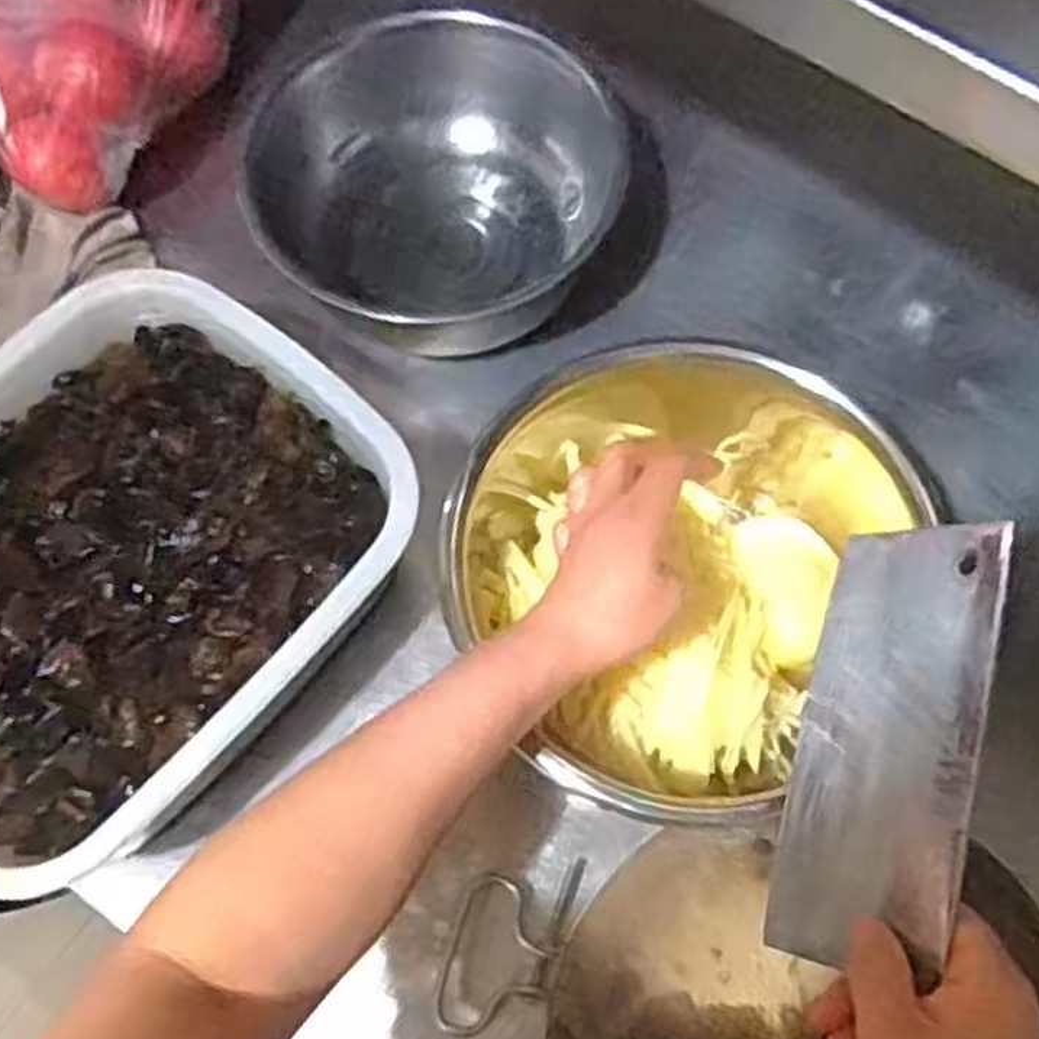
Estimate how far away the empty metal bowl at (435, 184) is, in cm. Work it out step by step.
Edge pixels: (240, 179), (631, 179)
True size ≈ 26.7 cm
Size in pixels = 631 − 240 = 391 px
Focal length ≈ 1020 px
Distance from the camera = focal length × true size ÷ size in pixels = 1020 × 26.7 ÷ 391 = 69.7 cm
